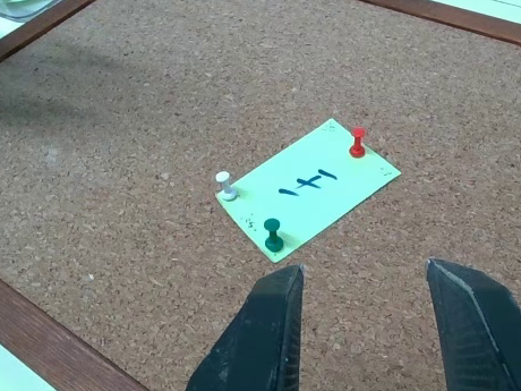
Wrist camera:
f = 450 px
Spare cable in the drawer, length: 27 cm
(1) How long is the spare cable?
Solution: The spare cable is 27 cm long.
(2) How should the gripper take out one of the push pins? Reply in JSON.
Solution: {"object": "push pin", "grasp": "close the jaws around the plastic head", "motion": "pull straight out of the board", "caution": "sharp point, avoid bending it sideways"}
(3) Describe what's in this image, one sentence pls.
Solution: A pale green note with dark handwritten marks lies on a framed corkboard with three push pins in it, and two dark gripper fingers show at the bottom edge.
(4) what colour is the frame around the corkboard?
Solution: The frame is brown.
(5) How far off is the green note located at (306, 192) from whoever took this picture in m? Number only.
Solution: 0.206
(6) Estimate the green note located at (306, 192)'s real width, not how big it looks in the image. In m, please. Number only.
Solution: 0.064
